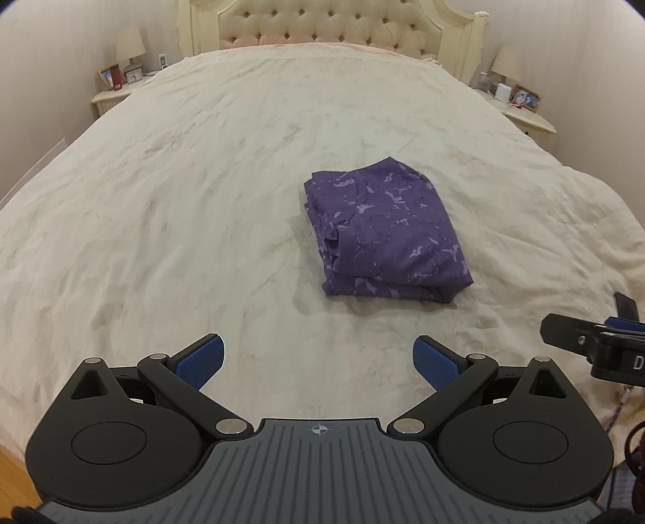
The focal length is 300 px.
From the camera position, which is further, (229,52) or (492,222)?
(229,52)

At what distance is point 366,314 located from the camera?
318mm

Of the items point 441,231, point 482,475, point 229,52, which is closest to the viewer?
point 482,475

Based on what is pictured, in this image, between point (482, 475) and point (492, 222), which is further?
point (492, 222)

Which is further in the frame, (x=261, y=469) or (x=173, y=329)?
(x=173, y=329)

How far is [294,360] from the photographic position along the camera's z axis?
0.911 ft

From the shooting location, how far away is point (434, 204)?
415 millimetres

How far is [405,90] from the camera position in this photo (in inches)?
33.87

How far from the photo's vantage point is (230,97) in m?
0.72

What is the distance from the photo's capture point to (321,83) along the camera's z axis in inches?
33.35

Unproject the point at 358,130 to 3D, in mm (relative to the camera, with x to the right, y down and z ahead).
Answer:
(77, -327, 621)

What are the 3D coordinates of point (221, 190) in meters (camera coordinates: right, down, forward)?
(-0.161, -0.130, 0.435)

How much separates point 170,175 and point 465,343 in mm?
514

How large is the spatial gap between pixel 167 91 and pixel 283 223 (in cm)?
83.2

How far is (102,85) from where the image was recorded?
1.05 metres

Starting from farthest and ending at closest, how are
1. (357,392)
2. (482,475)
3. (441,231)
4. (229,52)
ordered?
1. (229,52)
2. (441,231)
3. (357,392)
4. (482,475)

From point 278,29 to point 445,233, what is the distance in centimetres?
150.7

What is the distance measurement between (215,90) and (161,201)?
1.979ft

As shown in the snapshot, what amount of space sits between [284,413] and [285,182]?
348 mm

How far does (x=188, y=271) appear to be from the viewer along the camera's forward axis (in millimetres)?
327

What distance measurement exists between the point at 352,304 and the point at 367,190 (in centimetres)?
19.5

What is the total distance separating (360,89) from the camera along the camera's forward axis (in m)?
0.83

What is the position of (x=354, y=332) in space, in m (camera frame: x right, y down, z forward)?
(0.030, 0.060, 0.301)
